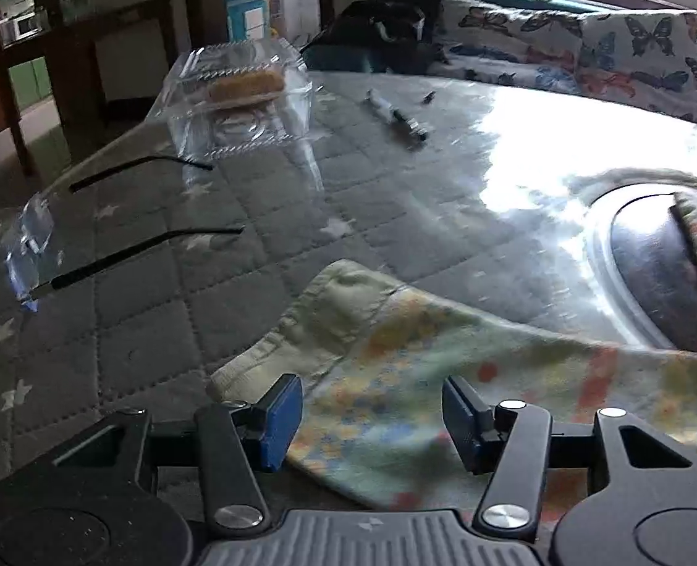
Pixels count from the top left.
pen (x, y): column 398, row 118
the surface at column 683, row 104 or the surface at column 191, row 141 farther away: the surface at column 683, row 104
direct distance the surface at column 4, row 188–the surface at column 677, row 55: 3.52 m
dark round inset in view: true
